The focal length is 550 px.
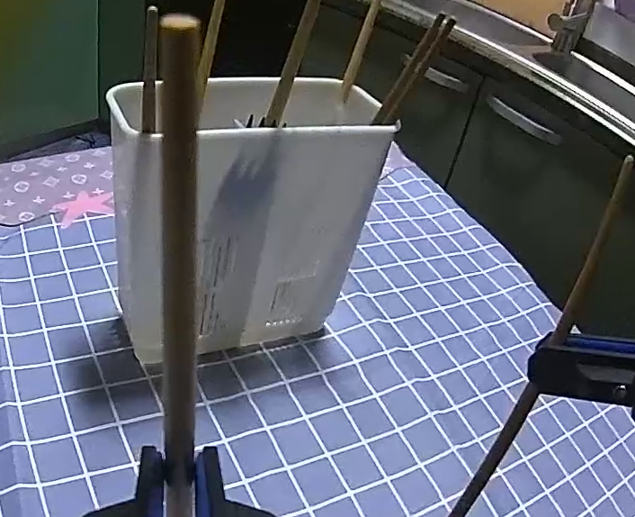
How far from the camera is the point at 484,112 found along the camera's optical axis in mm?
894

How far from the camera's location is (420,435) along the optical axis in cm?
32.7

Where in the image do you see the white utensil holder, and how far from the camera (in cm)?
[254, 225], 27.9 cm

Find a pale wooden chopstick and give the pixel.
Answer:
(180, 279)

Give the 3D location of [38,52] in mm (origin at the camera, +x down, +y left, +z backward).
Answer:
(-679, 830, -1500)

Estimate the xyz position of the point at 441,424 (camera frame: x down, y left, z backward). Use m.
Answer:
(0.101, -0.082, -0.336)

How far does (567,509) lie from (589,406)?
102 millimetres

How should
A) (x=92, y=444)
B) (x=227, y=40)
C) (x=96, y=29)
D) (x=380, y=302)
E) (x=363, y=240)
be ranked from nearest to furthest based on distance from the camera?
(x=92, y=444) < (x=380, y=302) < (x=363, y=240) < (x=227, y=40) < (x=96, y=29)

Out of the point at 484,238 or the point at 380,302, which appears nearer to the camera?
the point at 380,302

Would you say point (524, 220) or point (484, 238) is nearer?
point (484, 238)

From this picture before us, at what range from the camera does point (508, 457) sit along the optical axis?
330 mm

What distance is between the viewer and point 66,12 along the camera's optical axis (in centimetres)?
148.9

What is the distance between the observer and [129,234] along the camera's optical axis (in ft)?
0.843

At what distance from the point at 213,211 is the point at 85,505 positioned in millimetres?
160

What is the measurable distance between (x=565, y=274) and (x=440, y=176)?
0.938 ft

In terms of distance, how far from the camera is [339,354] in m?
0.360

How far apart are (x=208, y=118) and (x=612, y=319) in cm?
79.4

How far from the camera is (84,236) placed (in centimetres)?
39.4

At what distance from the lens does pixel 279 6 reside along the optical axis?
3.635 feet
